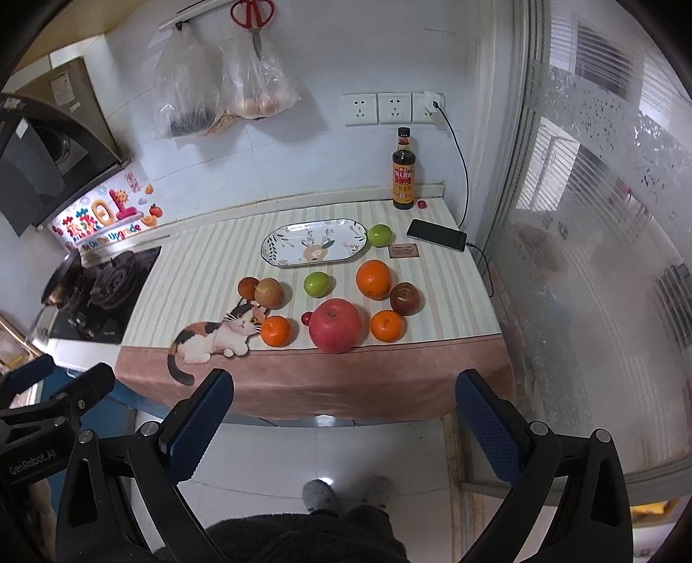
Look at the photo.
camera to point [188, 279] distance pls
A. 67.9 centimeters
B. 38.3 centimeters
A. 67.9 centimeters
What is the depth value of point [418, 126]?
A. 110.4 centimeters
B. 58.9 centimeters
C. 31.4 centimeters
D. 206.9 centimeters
B. 58.9 centimeters
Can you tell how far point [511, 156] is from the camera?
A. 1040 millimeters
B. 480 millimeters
B. 480 millimeters
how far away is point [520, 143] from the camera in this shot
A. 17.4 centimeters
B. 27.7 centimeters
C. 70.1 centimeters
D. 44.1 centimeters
D. 44.1 centimeters
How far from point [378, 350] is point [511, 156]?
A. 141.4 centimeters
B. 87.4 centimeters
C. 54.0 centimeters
C. 54.0 centimeters
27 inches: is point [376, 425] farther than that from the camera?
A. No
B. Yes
B. Yes
